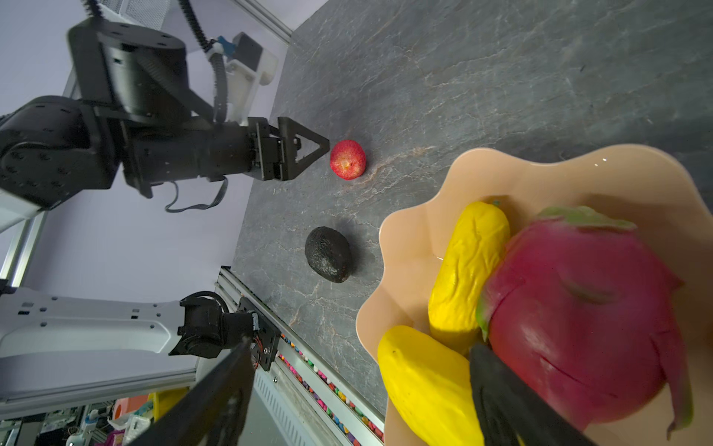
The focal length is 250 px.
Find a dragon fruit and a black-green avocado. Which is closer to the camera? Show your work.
Dragon fruit: pixel (575, 318), depth ~ 11.7 cm
Black-green avocado: pixel (328, 253), depth ~ 33.7 cm
Comparison: 11.7 < 33.7
Closer: dragon fruit
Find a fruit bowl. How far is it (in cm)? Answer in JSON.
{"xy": [627, 180], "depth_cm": 14.2}
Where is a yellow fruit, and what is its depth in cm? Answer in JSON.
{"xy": [481, 234], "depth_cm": 18.8}
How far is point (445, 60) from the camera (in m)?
0.327
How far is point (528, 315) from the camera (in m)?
0.131
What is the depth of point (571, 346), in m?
0.117
